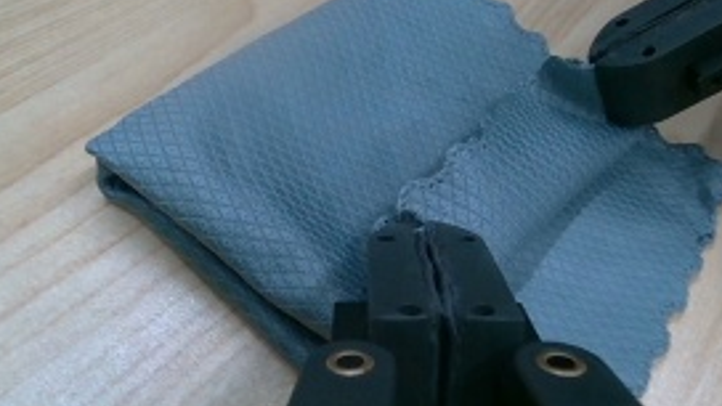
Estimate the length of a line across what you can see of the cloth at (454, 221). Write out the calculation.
Physical span: about 11.0 cm
Edges: (229, 56), (649, 364)
Span in pixels = sqrt((649 - 229)^2 + (364 - 56)^2) = 521 px
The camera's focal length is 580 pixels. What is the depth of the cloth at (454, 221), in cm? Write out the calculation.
Distance = focal length * physical span / span in pixels = 580 * 11.0 / 521 = 12.2 cm
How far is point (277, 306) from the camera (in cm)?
10.3
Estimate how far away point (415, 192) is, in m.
0.112
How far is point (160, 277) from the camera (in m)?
0.123
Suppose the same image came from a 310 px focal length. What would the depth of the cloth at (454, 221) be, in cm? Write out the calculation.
Distance = focal length * physical span / span in pixels = 310 * 11.0 / 521 = 6.5 cm
